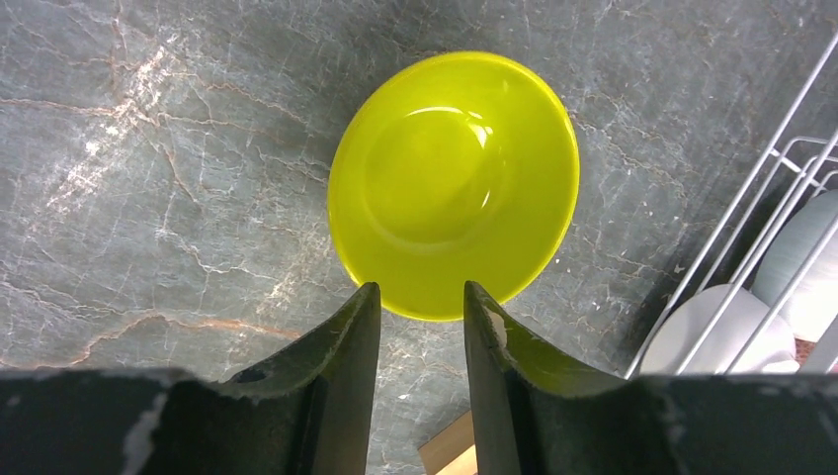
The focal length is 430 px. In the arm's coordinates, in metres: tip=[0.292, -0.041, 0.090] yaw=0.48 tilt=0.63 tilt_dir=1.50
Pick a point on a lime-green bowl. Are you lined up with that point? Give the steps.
Lime-green bowl: at (455, 177)
Where the gripper would land if lowered straight down: (375, 237)
Gap right in the image ≈ 0.046 m
Gap up in the image ≈ 0.022 m
Image right, in the arm's axes = (cos(yaw), sin(yaw)) = (cos(0.48), sin(0.48)) = (0.887, 0.462)
Image up, in the arm's axes = (-sin(yaw), cos(yaw)) = (-0.462, 0.887)
Move = gap right · image right + gap up · image up = 0.046 · (0.887, 0.462) + 0.022 · (-0.462, 0.887) = (0.031, 0.041) m
New position = tip + move = (0.292, -0.041) + (0.031, 0.041) = (0.323, 0.000) m
Length of the move = √(0.031² + 0.041²) = 0.051 m
Lined up (within 0.02 m)? 0.051 ≥ 0.02, so no
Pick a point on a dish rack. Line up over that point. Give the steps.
Dish rack: at (807, 175)
Where the gripper would land if lowered straight down: (375, 237)
Gap right in the image ≈ 0.316 m
Gap up in the image ≈ 0.005 m
Image right, in the arm's axes = (cos(yaw), sin(yaw)) = (cos(0.48), sin(0.48)) = (0.887, 0.462)
Image up, in the arm's axes = (-sin(yaw), cos(yaw)) = (-0.462, 0.887)
Move = gap right · image right + gap up · image up = 0.316 · (0.887, 0.462) + 0.005 · (-0.462, 0.887) = (0.278, 0.150) m
New position = tip + move = (0.292, -0.041) + (0.278, 0.150) = (0.570, 0.109) m
Length of the move = √(0.278² + 0.150²) = 0.316 m
Lined up before the move (within 0.02 m)? 0.316 ≥ 0.02, so no
